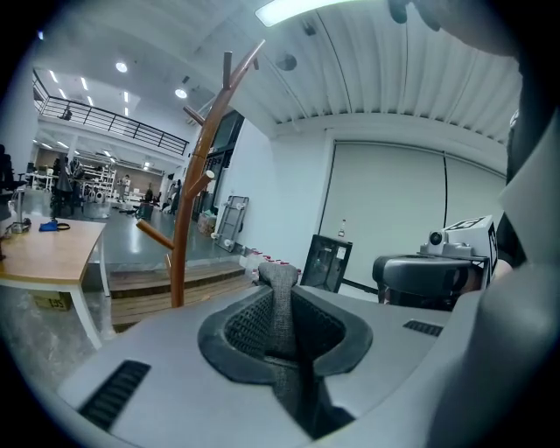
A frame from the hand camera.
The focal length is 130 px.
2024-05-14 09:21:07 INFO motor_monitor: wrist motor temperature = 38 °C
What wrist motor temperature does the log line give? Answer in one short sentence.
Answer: The log gives a wrist motor temperature of 38 °C.
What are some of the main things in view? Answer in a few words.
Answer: Wooden coat rack, table, steps, railing, ceiling lights
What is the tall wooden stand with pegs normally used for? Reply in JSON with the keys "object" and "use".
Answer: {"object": "wooden stand with pegs", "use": "hanging coats, hats and bags"}
Going by depth from the camera, is point column 220, row 141 the nearer one relative to the point near column 283, row 329? Reply YES or NO.
Answer: NO.
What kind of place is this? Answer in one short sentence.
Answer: It is a large indoor workspace with a high ceiling and an upper level behind a railing.
Which of point column 192, row 297 and point column 241, row 263 is at the greater distance from the camera?
Answer: Point column 241, row 263.
